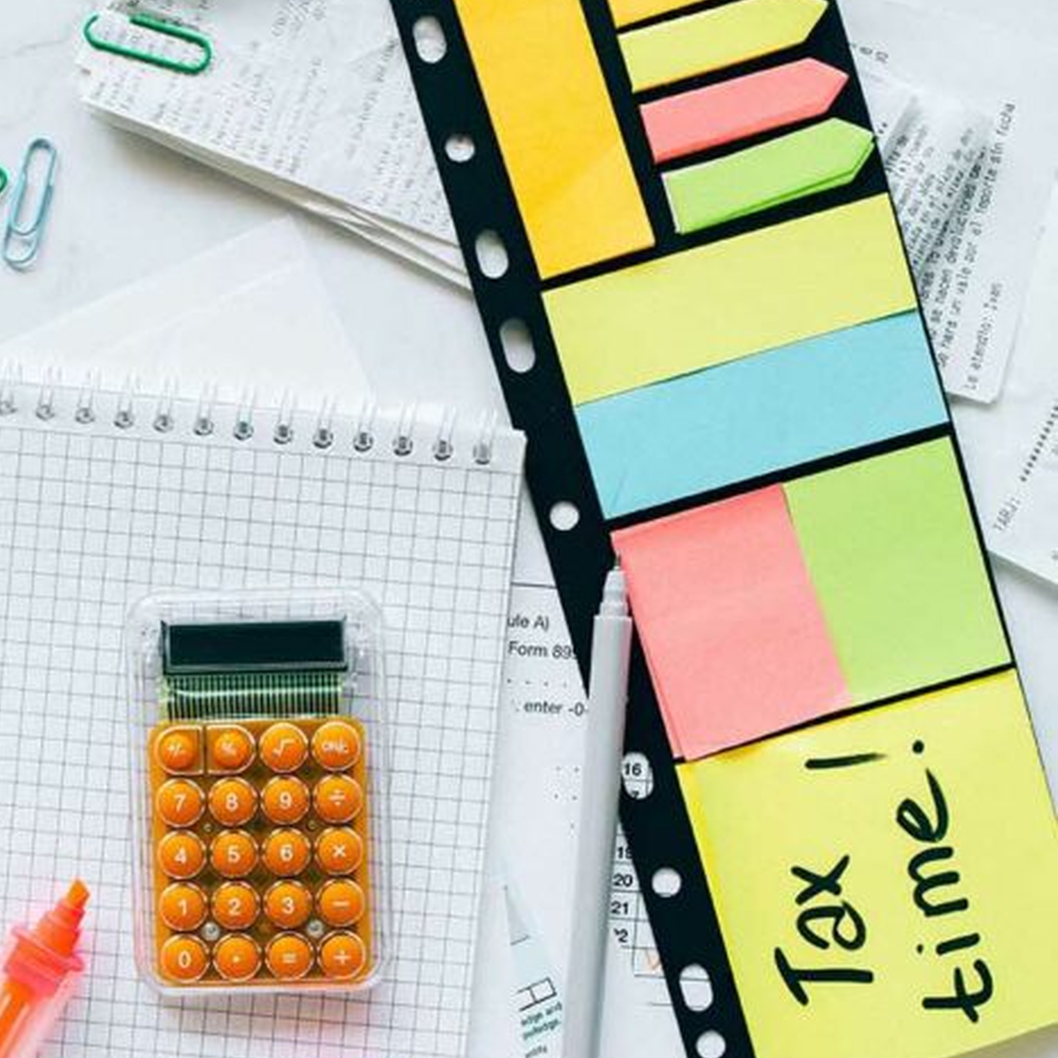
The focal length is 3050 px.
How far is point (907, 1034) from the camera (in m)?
0.685
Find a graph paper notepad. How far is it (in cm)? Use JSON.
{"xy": [48, 805], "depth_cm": 68.0}
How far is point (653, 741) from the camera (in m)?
0.686
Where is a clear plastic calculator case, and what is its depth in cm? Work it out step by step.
Pixel: (257, 794)
Opposite edges: (252, 594), (266, 993)
Apparent size = sqrt((266 - 252)**2 + (993 - 594)**2) = 399 px
Real size ~ 8.8 cm
Depth = focal length * real size / apparent size = 3050 * 8.8 / 399 = 67.3 cm
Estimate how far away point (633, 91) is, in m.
0.677
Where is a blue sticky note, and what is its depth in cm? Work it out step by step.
Pixel: (760, 413)
Opposite edges: (592, 463), (932, 365)
Apparent size = sqrt((932 - 592)**2 + (463 - 365)**2) = 354 px
Real size ~ 7.9 cm
Depth = focal length * real size / apparent size = 3050 * 7.9 / 354 = 68.1 cm
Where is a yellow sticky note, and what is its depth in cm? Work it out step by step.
Pixel: (730, 297)
Opposite edges: (558, 347), (900, 250)
Apparent size = sqrt((900 - 558)**2 + (347 - 250)**2) = 355 px
Real size ~ 7.9 cm
Depth = focal length * real size / apparent size = 3050 * 7.9 / 355 = 67.9 cm
